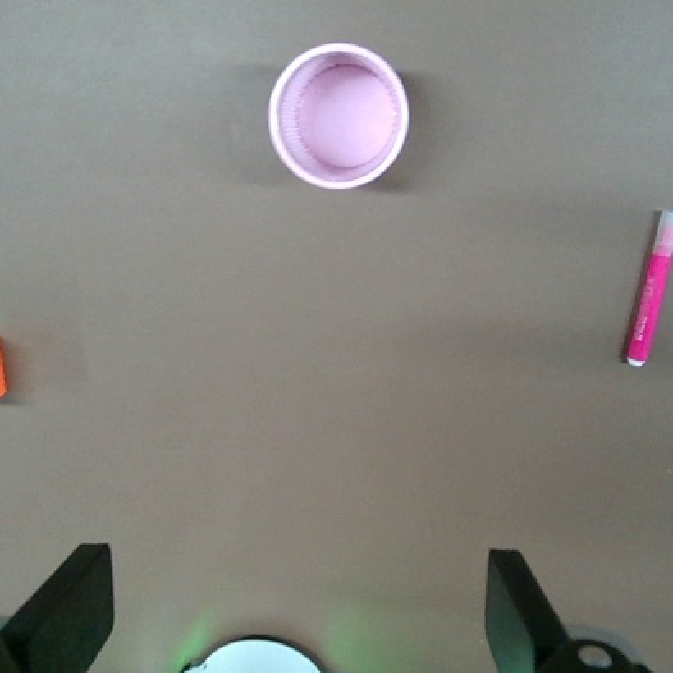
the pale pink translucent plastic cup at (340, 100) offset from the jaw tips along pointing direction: 34.7cm
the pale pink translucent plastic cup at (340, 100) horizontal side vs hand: right
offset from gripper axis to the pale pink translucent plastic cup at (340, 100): right: 1.0cm and up: 22.3cm
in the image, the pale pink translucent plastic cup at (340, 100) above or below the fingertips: above
